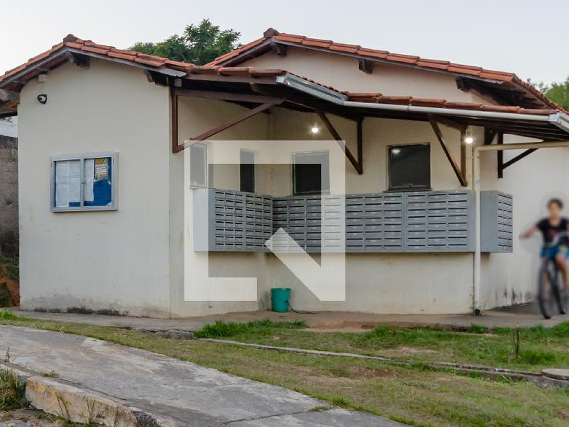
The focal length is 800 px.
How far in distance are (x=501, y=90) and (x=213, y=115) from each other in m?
4.76

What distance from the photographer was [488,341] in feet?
33.0

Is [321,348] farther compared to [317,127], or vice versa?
[317,127]

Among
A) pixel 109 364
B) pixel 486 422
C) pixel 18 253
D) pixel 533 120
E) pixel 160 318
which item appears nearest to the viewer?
pixel 486 422

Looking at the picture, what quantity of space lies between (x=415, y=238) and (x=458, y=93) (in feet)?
7.90

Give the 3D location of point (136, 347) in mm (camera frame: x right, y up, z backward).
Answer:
(-1508, -1366, -8109)

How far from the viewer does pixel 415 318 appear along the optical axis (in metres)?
12.3

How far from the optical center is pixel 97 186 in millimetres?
12381

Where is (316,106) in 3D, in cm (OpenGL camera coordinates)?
(50, 167, -1248)

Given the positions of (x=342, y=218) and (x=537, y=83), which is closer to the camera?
(x=342, y=218)

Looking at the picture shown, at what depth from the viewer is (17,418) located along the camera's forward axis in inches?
222

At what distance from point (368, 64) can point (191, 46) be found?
60.2ft

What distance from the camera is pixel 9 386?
5955mm

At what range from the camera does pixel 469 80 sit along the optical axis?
41.5 ft

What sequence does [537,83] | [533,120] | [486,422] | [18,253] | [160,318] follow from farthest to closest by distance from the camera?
1. [537,83]
2. [18,253]
3. [160,318]
4. [533,120]
5. [486,422]

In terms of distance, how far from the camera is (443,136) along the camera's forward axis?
1269 cm

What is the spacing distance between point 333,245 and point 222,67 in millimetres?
3465

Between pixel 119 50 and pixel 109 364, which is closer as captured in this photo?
pixel 109 364

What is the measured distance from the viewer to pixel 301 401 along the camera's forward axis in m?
6.21

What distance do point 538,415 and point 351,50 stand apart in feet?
28.0

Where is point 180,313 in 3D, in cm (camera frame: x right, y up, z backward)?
(-156, -151, -1198)

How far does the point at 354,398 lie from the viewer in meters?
6.53

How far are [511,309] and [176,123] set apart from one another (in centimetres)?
647
